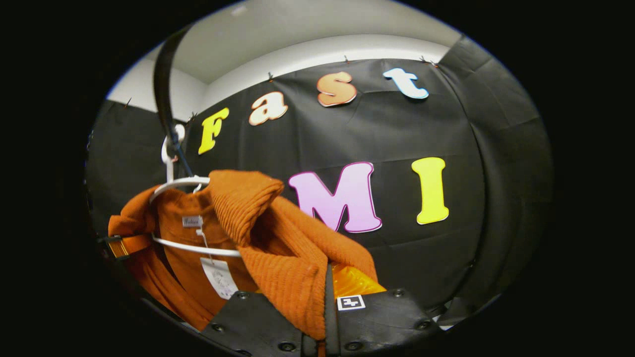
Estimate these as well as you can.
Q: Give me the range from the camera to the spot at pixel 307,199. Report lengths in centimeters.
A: The camera is separated from the spot at pixel 307,199 by 59.1 centimeters.
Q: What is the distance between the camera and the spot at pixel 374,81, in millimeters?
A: The spot at pixel 374,81 is at a depth of 619 millimeters.
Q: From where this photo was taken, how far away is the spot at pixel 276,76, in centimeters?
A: Relative to the camera, the spot at pixel 276,76 sits at a depth of 79.5 centimeters.
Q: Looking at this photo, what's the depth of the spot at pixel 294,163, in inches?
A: In this image, the depth of the spot at pixel 294,163 is roughly 24.8 inches.
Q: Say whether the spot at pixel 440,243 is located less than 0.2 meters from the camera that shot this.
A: no
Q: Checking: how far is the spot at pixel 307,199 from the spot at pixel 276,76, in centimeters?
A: The spot at pixel 307,199 and the spot at pixel 276,76 are 91.5 centimeters apart.
